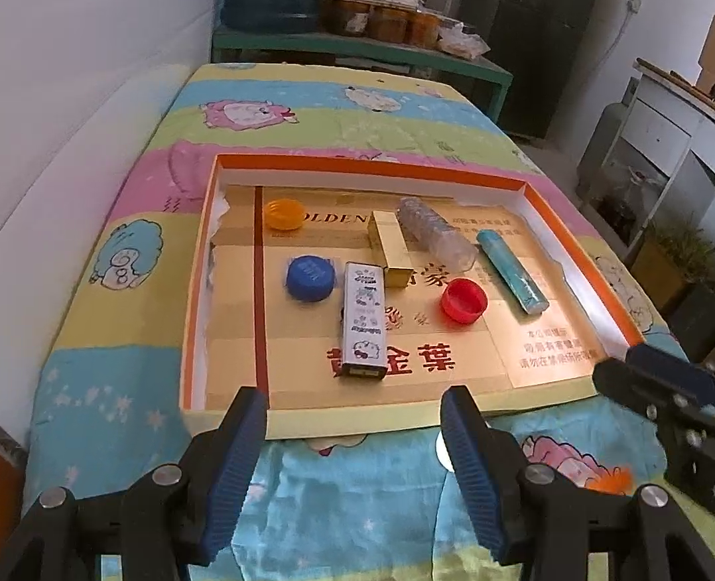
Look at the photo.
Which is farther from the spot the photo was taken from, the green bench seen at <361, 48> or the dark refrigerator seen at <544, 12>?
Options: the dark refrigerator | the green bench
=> the dark refrigerator
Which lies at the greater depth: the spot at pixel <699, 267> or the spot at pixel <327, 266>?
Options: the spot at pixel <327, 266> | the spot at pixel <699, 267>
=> the spot at pixel <699, 267>
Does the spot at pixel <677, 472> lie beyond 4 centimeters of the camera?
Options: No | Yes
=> Yes
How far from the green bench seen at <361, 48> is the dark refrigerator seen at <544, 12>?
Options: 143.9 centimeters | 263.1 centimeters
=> 143.9 centimeters
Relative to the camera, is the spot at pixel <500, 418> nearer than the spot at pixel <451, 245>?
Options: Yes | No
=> Yes
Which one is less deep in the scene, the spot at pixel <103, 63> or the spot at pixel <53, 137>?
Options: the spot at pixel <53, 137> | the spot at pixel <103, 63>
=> the spot at pixel <53, 137>
